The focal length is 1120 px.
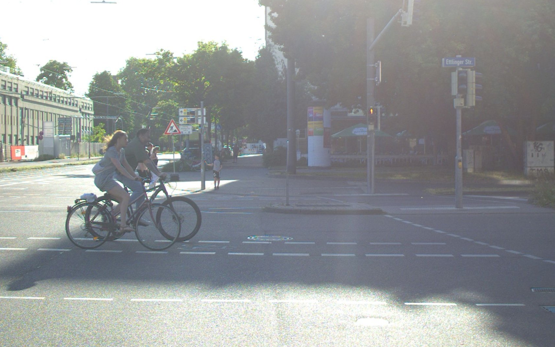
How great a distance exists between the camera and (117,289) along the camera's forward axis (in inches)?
482

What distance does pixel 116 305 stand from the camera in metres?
11.2

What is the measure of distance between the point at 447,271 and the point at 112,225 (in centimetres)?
514

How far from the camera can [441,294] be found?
40.8 feet

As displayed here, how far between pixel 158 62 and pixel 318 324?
69736 millimetres

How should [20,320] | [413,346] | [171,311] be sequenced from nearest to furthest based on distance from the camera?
1. [413,346]
2. [20,320]
3. [171,311]

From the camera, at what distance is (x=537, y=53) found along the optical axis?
42.9 metres

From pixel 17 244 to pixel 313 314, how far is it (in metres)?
7.94

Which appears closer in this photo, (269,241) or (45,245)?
(45,245)

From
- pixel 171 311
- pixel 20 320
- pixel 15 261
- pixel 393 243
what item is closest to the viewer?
pixel 20 320

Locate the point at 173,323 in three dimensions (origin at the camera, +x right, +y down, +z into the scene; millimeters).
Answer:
(-937, 1343, 10101)

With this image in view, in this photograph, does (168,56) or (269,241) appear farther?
(168,56)

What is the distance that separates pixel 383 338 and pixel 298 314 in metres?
1.30

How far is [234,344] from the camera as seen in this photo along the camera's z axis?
9.03 metres

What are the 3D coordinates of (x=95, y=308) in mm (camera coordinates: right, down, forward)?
(-1772, 1300, 10857)

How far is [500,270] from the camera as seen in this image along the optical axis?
14.8 meters

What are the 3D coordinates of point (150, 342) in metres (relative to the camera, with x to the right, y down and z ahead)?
(-1.02, 1.34, 8.96)

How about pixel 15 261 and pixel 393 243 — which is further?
pixel 393 243

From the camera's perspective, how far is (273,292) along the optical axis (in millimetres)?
12270

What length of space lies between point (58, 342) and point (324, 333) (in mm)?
2260

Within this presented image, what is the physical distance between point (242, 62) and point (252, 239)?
59729mm

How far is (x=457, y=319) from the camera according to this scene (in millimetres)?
10623

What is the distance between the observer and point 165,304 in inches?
448
